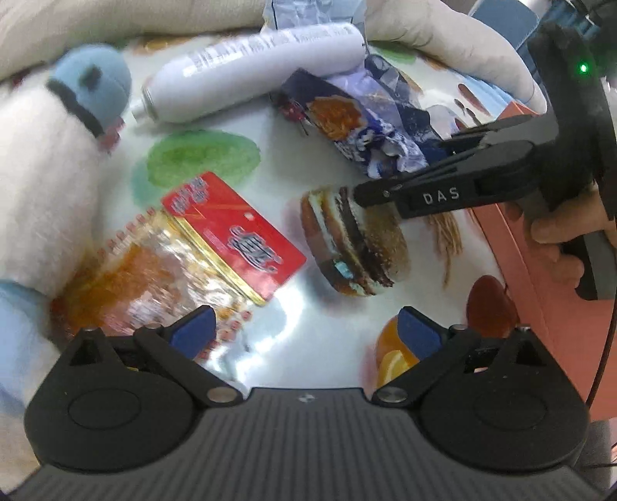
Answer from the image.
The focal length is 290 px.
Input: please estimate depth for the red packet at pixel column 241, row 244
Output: 183 mm
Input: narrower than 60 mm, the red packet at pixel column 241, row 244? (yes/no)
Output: yes
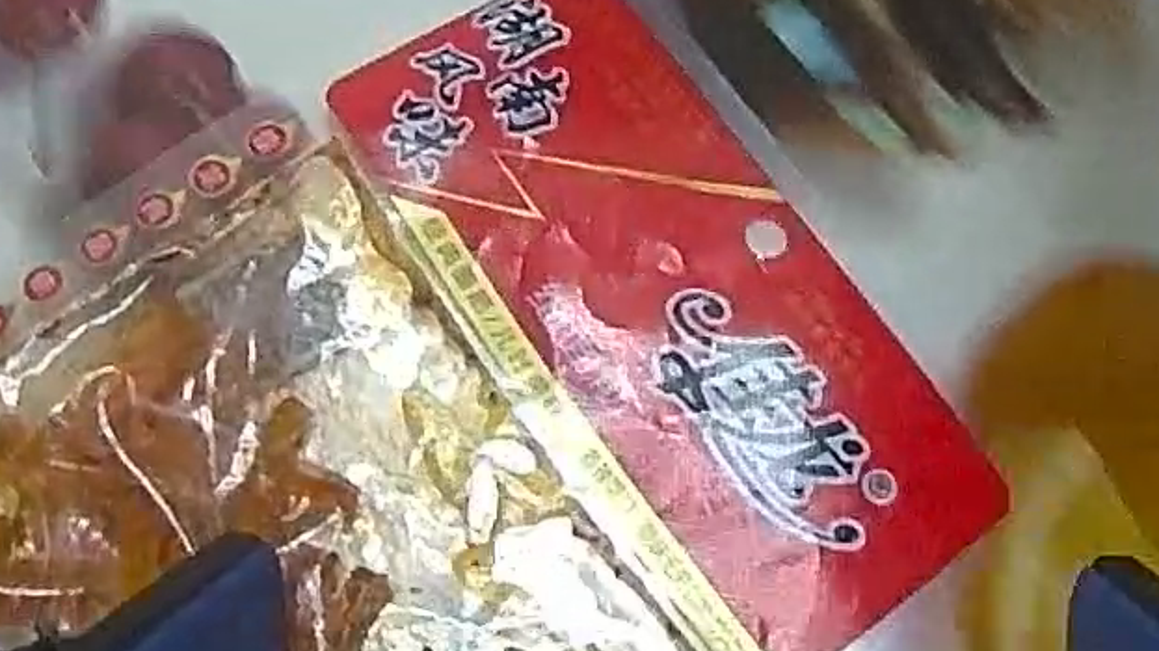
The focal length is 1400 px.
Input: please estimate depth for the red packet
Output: 185 mm
